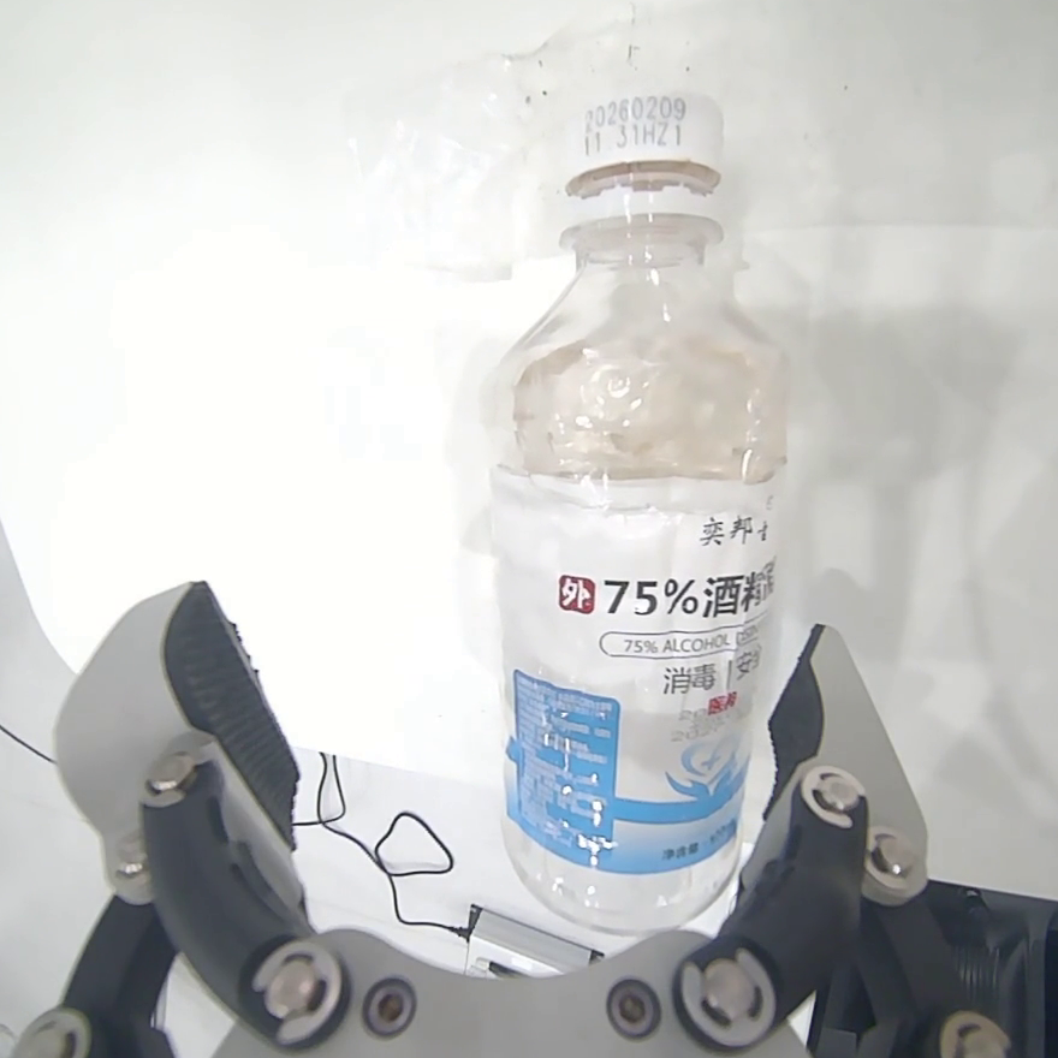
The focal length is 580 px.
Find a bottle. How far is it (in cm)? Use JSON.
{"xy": [642, 400], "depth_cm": 9.6}
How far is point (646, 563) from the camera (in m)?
0.099
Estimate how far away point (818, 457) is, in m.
0.143
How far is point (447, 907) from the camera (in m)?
1.182
